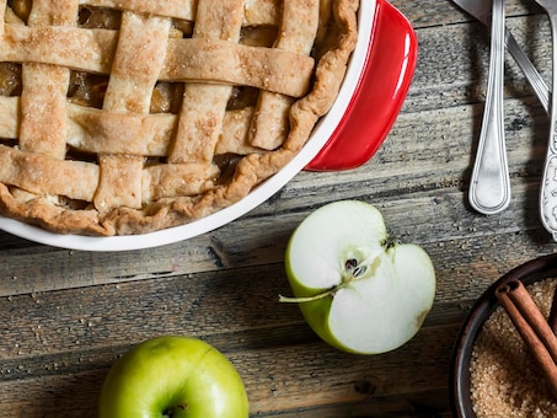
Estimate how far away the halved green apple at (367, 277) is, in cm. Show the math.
Endpoints: (296, 228), (417, 333)
Physical size ≈ 8.2 cm
Size in pixels = √((417 − 296)² + (333 − 228)²) = 160 px
Focal length ≈ 1850 px
Depth = focal length × physical size ÷ size in pixels = 1850 × 8.2 ÷ 160 = 94.8 cm
